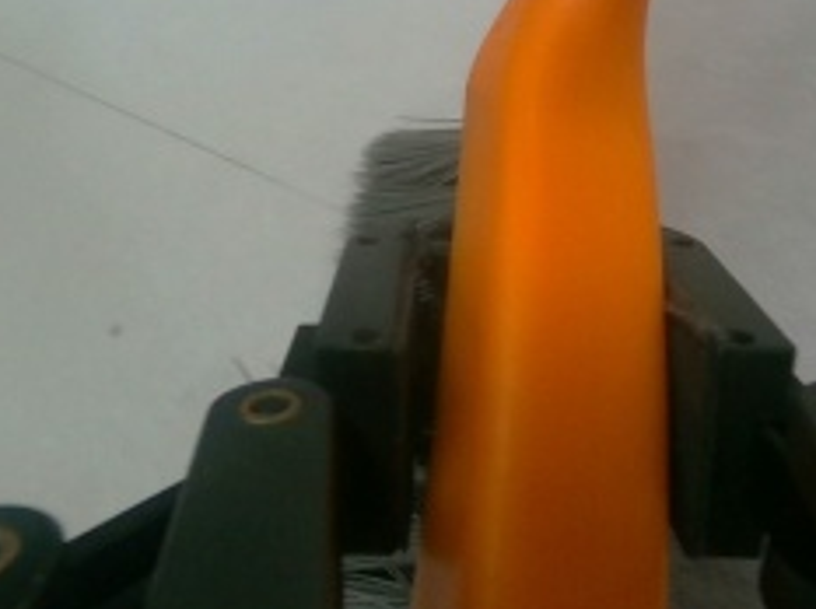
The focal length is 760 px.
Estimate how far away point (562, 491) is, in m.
0.07
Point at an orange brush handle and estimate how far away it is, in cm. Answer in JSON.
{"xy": [541, 582], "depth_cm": 7.1}
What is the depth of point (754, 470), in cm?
7.4
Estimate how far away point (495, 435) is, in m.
0.08
